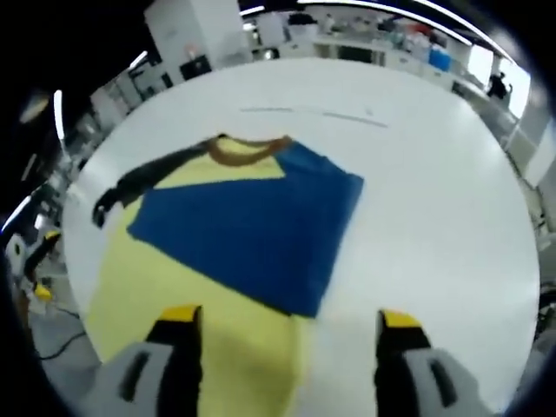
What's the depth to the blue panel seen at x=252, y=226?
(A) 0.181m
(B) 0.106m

A

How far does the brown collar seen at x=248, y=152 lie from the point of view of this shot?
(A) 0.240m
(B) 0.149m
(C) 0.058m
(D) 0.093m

A

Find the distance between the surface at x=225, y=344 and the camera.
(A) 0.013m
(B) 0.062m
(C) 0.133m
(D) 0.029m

C

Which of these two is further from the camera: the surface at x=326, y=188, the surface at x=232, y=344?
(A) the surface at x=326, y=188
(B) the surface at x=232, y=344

A

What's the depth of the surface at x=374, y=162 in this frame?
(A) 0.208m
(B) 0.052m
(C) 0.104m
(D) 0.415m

A

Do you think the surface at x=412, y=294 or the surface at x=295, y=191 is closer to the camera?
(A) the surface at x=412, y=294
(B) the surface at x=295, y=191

A

